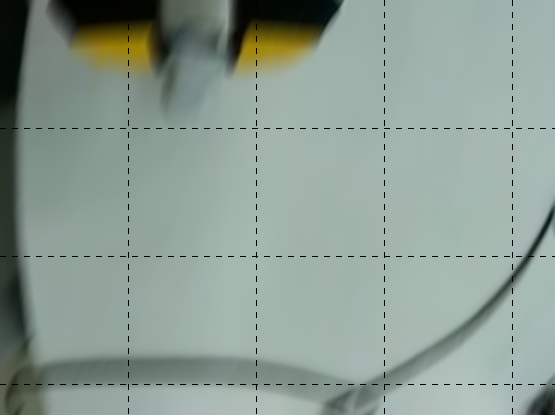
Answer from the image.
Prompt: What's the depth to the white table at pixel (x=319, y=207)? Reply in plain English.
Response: Along the camera's viewing axis, the white table at pixel (x=319, y=207) is 19.4 cm out.

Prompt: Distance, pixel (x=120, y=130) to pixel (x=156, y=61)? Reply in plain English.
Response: The vector from pixel (x=120, y=130) to pixel (x=156, y=61) has a length of 6.4 cm.

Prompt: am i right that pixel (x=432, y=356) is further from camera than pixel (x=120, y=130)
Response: Yes.

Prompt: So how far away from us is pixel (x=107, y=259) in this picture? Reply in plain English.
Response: The depth of pixel (x=107, y=259) is 17.9 cm.

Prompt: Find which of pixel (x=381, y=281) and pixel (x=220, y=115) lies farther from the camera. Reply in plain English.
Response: Of the two, pixel (x=381, y=281) and pixel (x=220, y=115), the farther is pixel (x=381, y=281).

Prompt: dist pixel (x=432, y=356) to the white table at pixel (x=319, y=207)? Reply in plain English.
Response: The segment joining pixel (x=432, y=356) and the white table at pixel (x=319, y=207) has a length of 24.4 cm.

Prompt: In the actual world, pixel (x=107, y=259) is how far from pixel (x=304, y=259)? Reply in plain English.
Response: The straight-line distance between pixel (x=107, y=259) and pixel (x=304, y=259) is 11.8 cm.

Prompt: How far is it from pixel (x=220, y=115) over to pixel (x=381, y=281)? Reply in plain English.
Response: Pixel (x=381, y=281) lies at a distance from pixel (x=220, y=115) of about 16.0 cm.

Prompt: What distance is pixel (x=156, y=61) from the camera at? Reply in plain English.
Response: The camera is separated from pixel (x=156, y=61) by 9.6 cm.

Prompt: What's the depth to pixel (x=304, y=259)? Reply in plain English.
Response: Looking through the camera, pixel (x=304, y=259) is about 21.1 cm away.

